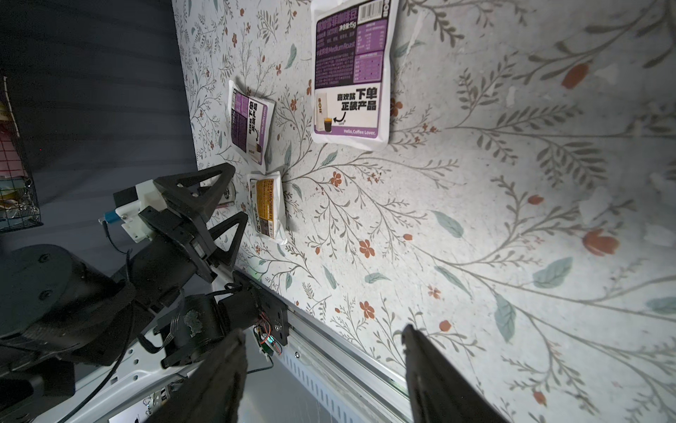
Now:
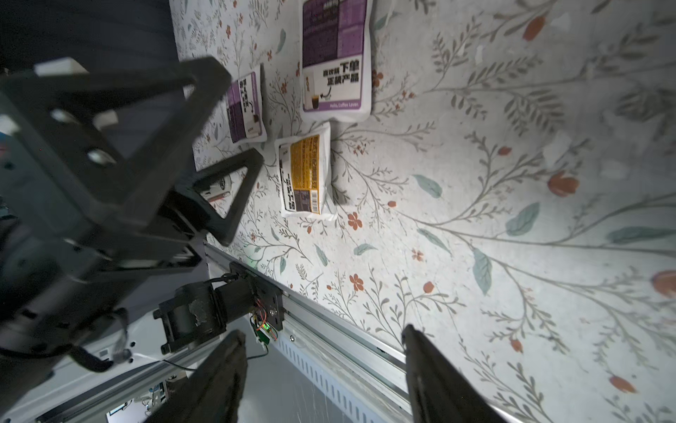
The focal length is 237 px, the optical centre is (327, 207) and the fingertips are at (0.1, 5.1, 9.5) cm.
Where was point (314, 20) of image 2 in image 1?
[329, 41]
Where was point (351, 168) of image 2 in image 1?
[364, 195]
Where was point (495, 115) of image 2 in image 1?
[526, 161]
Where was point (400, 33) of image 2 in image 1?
[422, 63]
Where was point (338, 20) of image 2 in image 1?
[355, 45]
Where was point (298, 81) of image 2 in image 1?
[309, 100]
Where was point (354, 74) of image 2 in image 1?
[371, 102]
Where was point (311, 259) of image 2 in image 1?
[319, 279]
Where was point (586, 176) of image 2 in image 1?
[626, 238]
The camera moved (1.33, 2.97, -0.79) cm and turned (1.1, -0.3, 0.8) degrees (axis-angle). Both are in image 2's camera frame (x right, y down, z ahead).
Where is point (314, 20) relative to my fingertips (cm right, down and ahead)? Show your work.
In image 1: (329, 41)
Lens distortion: small, but non-square pixels can throw off triangulation
Depth by eye: about 23.0 cm
Right of the camera: about -1.2 cm
Down from the camera: about -16.9 cm
From the fingertips = (right, down, depth) - fingertips = (-1.2, -16.9, 23.0) - (0.1, 5.1, 9.5) = (-1.3, -22.0, 13.5) cm
Between the fingers? no
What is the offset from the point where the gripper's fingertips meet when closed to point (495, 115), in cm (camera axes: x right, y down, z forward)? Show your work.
In image 1: (526, 161)
Lens distortion: small
With the camera's turn undone = (526, 161) rotated by (-1.1, 0.3, -0.8) degrees = (527, 163)
Parallax in y = 163 - 115 = 48 px
Pixels from centre = 163 - 207 = -44 px
Depth = (focal length * move down - pixels from centre * move ahead) / parallax = (237 * 2.97 - (-44) * (-0.79)) / 48 = (703.89 - 34.76) / 48 = 669.13 / 48 = 13.9 cm
Right of the camera: about 9.9 cm
Down from the camera: about -5.0 cm
From the fingertips = (right, down, depth) - fingertips = (9.9, -5.0, 13.9) - (0.1, 5.1, 9.5) = (9.8, -10.1, 4.4) cm
Between the fingers? no
